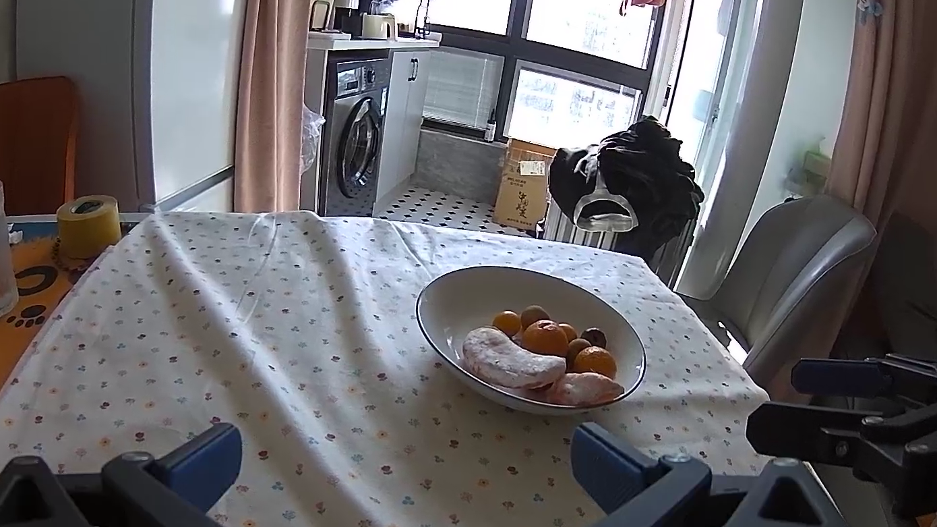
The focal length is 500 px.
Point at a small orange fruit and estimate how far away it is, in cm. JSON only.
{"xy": [542, 337], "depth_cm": 41.1}
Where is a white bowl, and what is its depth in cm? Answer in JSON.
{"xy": [464, 300], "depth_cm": 47.4}
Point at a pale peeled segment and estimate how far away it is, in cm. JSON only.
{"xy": [494, 358], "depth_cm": 38.8}
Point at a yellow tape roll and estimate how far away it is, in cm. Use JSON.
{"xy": [89, 227], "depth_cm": 48.2}
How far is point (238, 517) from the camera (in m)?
0.270
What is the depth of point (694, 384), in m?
0.438
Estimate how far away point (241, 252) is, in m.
0.540
